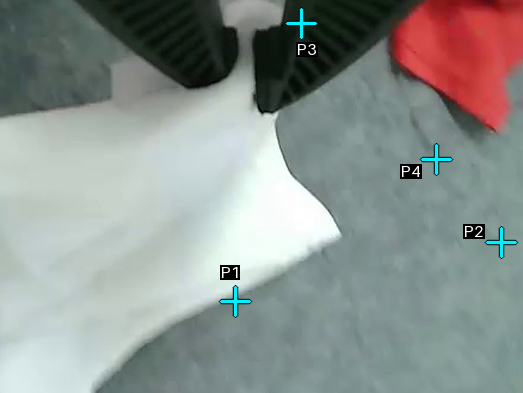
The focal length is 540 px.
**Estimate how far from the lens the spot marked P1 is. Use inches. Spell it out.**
Thirteen inches.

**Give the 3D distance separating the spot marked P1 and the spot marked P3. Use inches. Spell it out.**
Ten inches.

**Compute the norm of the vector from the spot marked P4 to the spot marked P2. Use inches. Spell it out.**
Three inches.

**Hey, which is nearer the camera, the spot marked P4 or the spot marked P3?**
The spot marked P3.

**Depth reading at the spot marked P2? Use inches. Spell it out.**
Fifteen inches.

